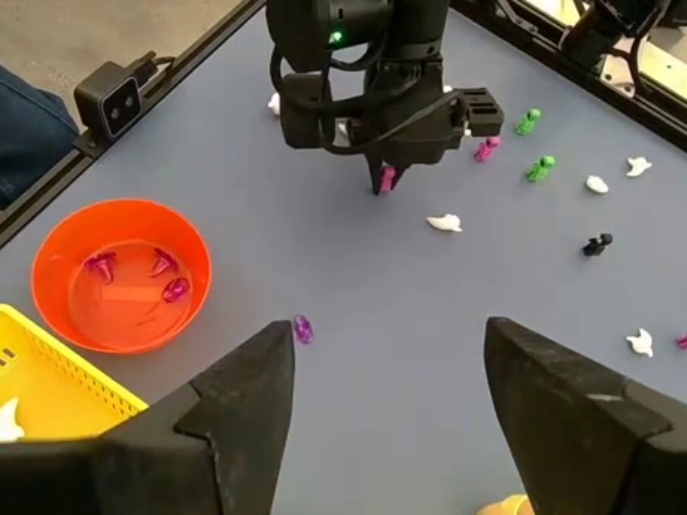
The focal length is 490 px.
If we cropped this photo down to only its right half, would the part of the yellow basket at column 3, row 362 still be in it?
no

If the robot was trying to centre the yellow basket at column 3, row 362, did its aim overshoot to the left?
no

